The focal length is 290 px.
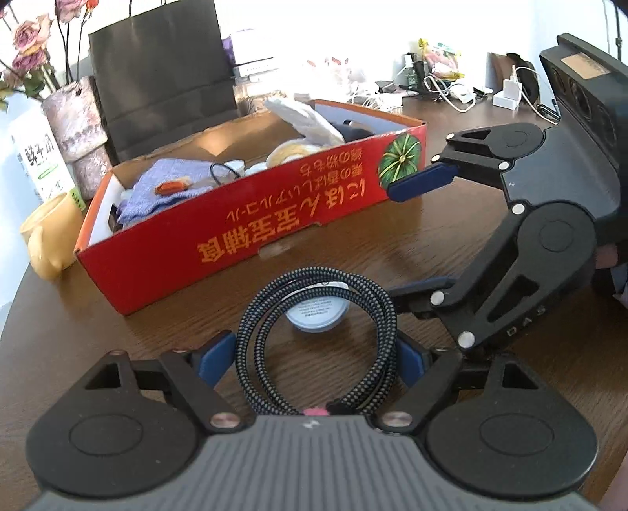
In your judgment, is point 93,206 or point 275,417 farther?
point 93,206

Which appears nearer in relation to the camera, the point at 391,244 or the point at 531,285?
the point at 531,285

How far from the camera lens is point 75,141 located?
36.8 cm

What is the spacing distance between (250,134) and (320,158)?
226mm

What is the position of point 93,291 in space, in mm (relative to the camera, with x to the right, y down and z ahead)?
(-223, 29, 236)

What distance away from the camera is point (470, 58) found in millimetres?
786

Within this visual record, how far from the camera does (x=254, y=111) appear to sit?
0.523 meters

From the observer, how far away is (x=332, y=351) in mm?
165

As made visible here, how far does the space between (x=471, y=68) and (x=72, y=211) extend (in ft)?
4.124

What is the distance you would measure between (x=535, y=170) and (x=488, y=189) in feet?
0.592

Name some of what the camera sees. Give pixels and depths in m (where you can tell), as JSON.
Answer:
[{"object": "milk carton", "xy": [37, 165]}, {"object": "yellow mug", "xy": [43, 232]}, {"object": "red cardboard box", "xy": [275, 232], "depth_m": 0.235}, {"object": "flower vase", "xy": [79, 126], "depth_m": 0.359}, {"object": "black paper bag", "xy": [165, 71], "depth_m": 0.402}, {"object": "coiled black-and-white braided cable", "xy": [251, 334]}]

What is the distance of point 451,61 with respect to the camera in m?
0.732

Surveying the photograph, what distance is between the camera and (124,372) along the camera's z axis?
74 millimetres

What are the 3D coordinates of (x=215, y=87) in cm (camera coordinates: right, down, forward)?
(-18.3, -33.0, 45.8)

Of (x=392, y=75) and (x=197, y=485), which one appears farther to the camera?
(x=392, y=75)

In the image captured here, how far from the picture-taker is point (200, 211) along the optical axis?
0.625 feet

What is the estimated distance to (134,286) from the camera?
194mm

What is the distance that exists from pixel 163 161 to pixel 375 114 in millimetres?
262
